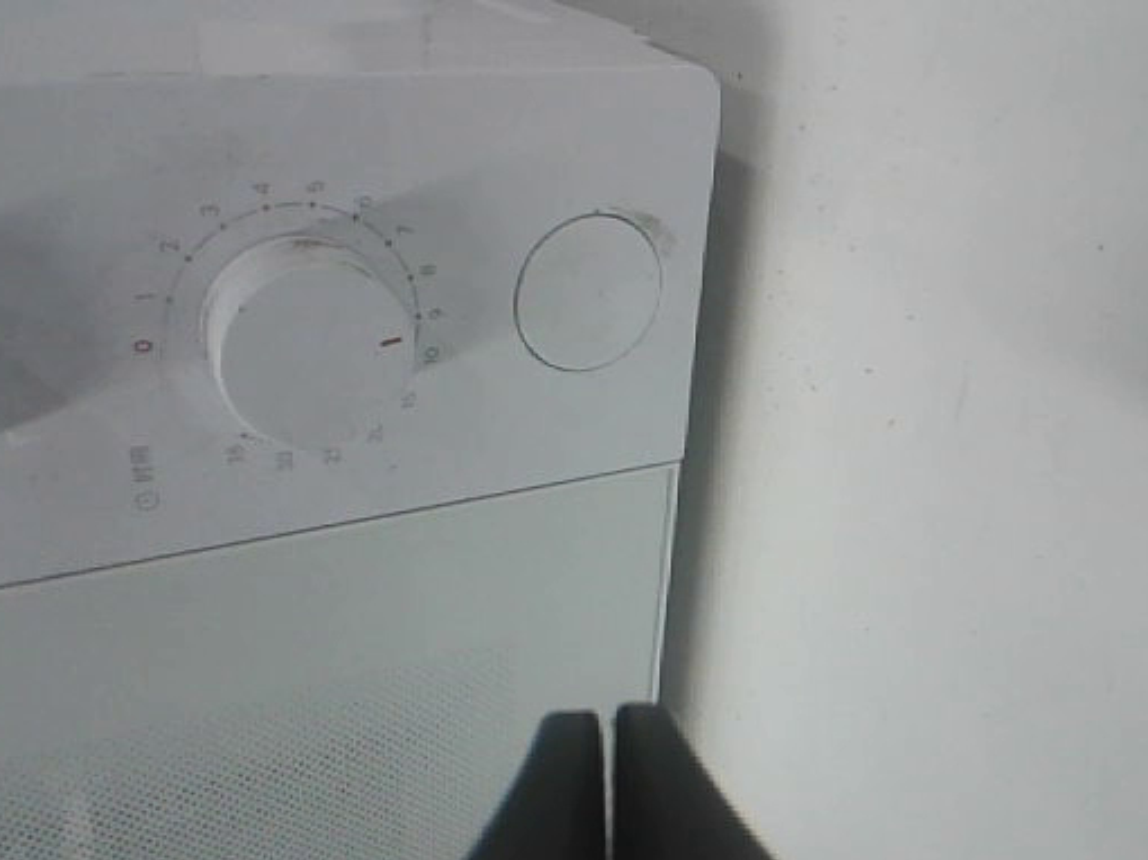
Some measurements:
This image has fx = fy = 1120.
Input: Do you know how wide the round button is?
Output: That'd be about 3.4 cm.
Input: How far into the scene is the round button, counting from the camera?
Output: 24.4 cm, roughly.
